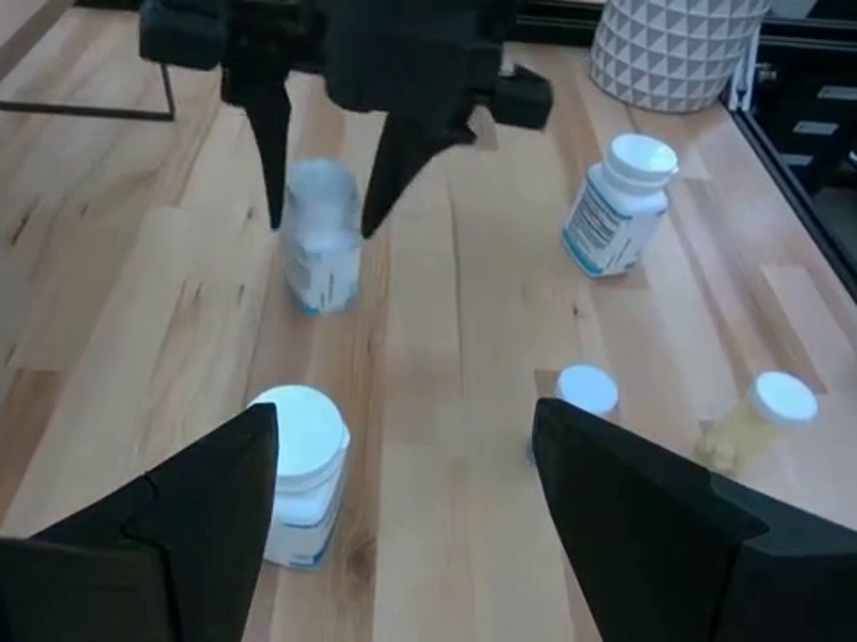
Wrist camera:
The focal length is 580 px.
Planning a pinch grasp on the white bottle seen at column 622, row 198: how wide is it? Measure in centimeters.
5.2 cm.

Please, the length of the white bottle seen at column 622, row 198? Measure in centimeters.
9.3 cm.

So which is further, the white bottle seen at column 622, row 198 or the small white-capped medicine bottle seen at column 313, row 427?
The white bottle.

